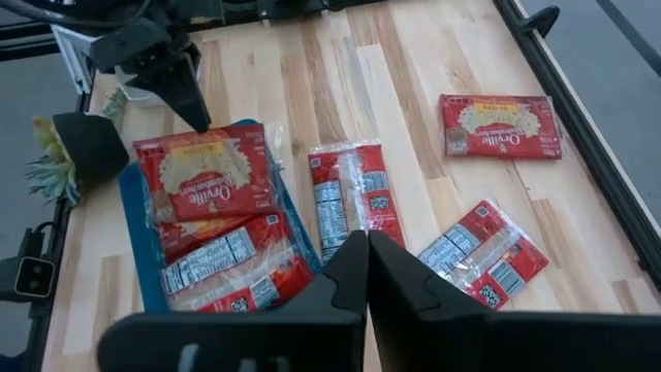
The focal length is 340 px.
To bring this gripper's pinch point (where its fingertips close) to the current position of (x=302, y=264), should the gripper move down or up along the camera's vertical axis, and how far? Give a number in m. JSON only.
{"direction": "down", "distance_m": 0.067}

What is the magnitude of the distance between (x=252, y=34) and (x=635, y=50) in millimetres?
2051

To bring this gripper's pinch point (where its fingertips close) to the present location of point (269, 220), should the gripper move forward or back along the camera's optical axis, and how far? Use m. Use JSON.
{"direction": "forward", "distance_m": 0.291}

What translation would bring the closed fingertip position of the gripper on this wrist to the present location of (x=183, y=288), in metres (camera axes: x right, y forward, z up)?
(-0.176, 0.253, -0.092)

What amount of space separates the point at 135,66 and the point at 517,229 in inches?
17.89

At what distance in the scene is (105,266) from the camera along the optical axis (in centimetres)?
42.9

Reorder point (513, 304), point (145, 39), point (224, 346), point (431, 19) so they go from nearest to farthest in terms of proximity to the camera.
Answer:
point (224, 346) < point (145, 39) < point (513, 304) < point (431, 19)

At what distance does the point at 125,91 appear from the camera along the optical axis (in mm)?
522

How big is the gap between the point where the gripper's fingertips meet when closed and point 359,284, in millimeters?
41

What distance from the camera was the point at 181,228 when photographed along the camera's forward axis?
39.5 centimetres

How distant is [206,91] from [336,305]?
568mm

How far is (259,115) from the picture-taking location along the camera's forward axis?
1.723 ft

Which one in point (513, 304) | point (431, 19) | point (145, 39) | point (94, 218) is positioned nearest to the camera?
point (145, 39)

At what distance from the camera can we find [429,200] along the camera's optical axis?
1.474ft

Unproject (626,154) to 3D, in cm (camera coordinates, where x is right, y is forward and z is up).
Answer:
(123.4, 139.6, 14.3)

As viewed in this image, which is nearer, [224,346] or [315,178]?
[224,346]

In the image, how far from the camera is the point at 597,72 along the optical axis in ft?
5.364

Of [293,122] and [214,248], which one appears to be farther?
[293,122]

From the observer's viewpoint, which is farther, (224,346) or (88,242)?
(88,242)

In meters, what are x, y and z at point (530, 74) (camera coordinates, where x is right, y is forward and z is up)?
(0.326, 0.551, 0.189)

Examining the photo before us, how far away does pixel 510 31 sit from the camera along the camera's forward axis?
0.599m

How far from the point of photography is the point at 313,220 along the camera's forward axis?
0.445m

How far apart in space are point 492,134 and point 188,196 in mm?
418

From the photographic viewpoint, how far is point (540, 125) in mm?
481

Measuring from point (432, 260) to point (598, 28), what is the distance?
83.93 inches

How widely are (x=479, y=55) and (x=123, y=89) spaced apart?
1.933ft

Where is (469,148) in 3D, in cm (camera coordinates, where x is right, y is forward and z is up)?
(18.9, 46.8, 5.6)
